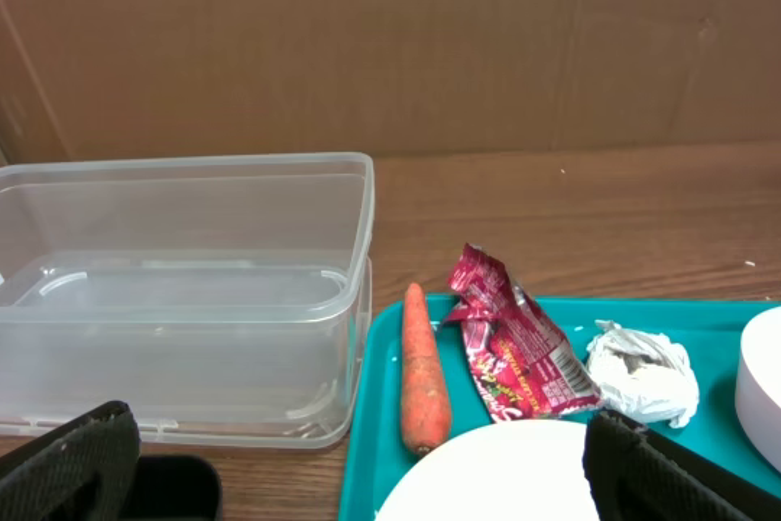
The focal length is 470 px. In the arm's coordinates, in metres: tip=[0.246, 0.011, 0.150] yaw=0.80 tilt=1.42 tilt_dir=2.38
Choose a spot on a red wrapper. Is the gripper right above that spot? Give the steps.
Red wrapper: at (532, 382)
Going straight down, the gripper lands: below the image
Gap right in the image ≈ 0.094 m
Gap up in the image ≈ 0.127 m
Image right, in the arm's axes = (cos(yaw), sin(yaw)) = (cos(0.80), sin(0.80)) = (0.697, 0.717)
Image up, in the arm's axes = (-sin(yaw), cos(yaw)) = (-0.717, 0.697)
Move = gap right × image right + gap up × image up = 0.094 × (0.697, 0.717) + 0.127 × (-0.717, 0.697) = (-0.026, 0.156) m
New position = tip + move = (0.246, 0.011) + (-0.026, 0.156) = (0.220, 0.167) m
Length of the move = √((-0.026)² + 0.156²) = 0.158 m
Lined up (within 0.02 m)? 0.158 ≥ 0.02, so no
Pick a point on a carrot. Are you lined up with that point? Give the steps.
Carrot: at (424, 392)
Going straight down, the gripper lands: below the image
Gap right in the image ≈ 0.029 m
Gap up in the image ≈ 0.114 m
Image right, in the arm's axes = (cos(yaw), sin(yaw)) = (cos(0.80), sin(0.80)) = (0.697, 0.717)
Image up, in the arm's axes = (-sin(yaw), cos(yaw)) = (-0.717, 0.697)
Move = gap right × image right + gap up × image up = 0.029 × (0.697, 0.717) + 0.114 × (-0.717, 0.697) = (-0.062, 0.100) m
New position = tip + move = (0.246, 0.011) + (-0.062, 0.100) = (0.184, 0.111) m
Length of the move = √((-0.062)² + 0.100²) = 0.118 m
Lined up (within 0.02 m)? 0.118 ≥ 0.02, so no
